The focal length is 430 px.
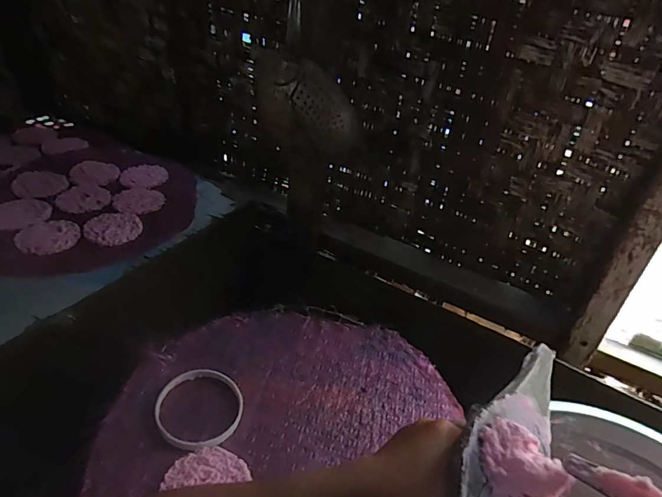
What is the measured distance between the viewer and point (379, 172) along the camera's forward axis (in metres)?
0.863

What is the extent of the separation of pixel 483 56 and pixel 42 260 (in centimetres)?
70.9

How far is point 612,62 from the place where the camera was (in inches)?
22.94

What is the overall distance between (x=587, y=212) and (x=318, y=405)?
1.682ft

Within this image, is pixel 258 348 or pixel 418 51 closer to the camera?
pixel 258 348

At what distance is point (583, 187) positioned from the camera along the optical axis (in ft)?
2.193

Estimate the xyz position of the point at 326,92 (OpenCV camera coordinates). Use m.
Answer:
(-0.006, -0.216, 0.600)

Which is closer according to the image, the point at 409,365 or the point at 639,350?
the point at 409,365

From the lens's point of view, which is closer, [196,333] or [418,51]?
[196,333]

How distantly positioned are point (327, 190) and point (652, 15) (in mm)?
591

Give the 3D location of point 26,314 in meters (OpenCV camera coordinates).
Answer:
(-0.344, 0.074, 0.490)

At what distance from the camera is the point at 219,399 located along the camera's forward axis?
0.474m

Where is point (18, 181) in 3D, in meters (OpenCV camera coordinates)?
(-0.507, -0.109, 0.705)

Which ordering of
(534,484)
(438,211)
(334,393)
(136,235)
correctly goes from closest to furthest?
(534,484)
(334,393)
(136,235)
(438,211)

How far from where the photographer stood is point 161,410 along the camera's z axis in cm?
45.3

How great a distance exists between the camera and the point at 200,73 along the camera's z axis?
938 mm

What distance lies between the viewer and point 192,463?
41.1cm

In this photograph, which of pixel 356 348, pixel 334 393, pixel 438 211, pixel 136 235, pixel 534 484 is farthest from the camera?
pixel 438 211

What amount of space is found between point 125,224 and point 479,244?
612 mm

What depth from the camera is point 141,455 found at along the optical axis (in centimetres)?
41.2

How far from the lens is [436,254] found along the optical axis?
871 mm

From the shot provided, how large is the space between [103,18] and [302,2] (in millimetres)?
678

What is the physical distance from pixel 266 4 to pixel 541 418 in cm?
77.6
